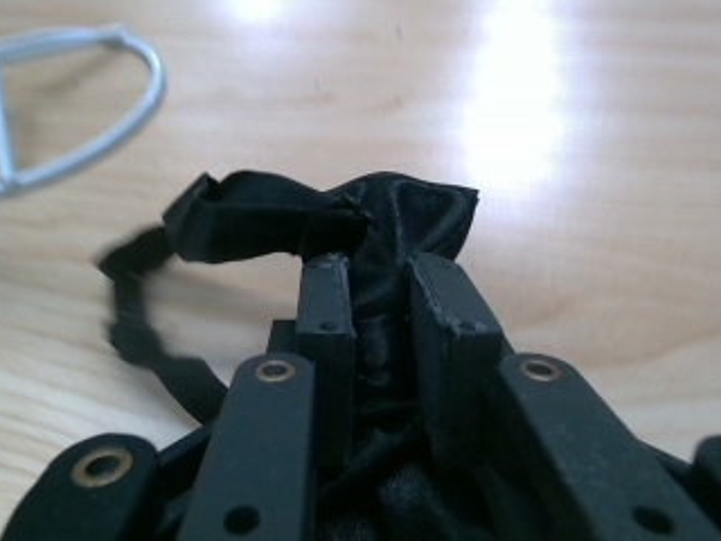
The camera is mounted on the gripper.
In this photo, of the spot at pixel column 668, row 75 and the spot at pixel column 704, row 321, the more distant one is the spot at pixel column 668, row 75.
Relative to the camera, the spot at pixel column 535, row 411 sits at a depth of 6.3 cm.
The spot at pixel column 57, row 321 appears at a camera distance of 15.4 cm.
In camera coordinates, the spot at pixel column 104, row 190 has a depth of 19.3 cm.
